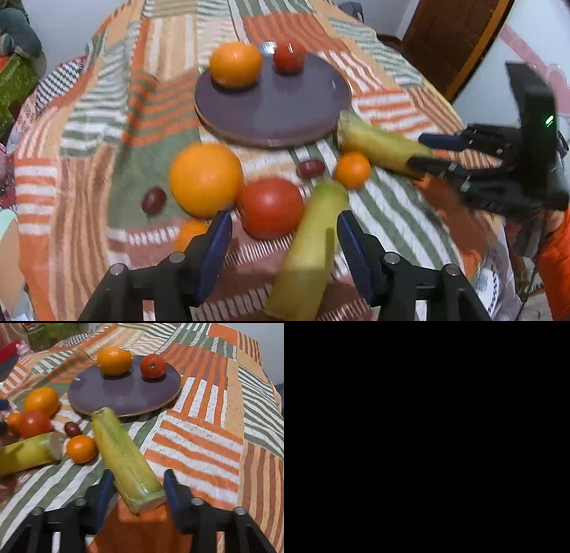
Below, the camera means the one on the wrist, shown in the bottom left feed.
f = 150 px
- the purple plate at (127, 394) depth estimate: 0.226 meters
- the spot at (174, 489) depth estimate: 0.094 meters
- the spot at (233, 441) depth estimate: 0.170 meters
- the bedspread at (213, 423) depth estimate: 0.185 meters
